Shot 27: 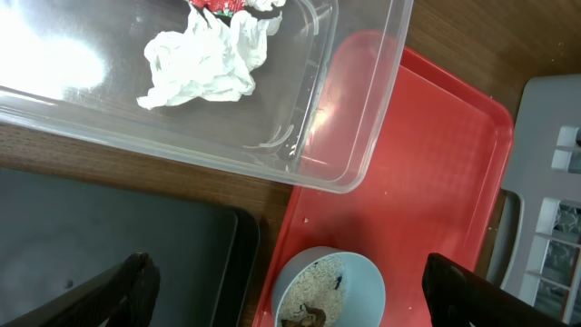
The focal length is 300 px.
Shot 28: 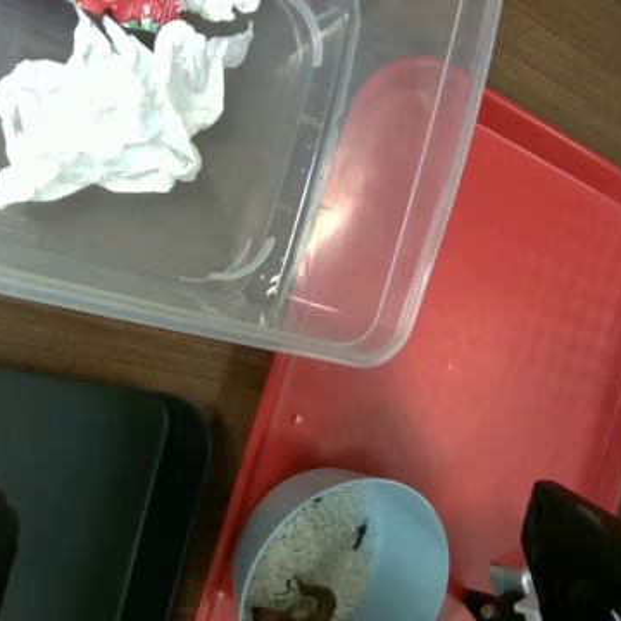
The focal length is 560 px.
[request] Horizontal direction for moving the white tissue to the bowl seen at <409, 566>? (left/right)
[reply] right
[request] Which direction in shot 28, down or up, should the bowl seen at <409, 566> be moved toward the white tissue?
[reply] up
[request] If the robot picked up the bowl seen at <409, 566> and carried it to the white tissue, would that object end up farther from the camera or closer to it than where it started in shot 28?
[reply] closer
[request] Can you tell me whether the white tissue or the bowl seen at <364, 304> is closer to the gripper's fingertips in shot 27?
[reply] the white tissue
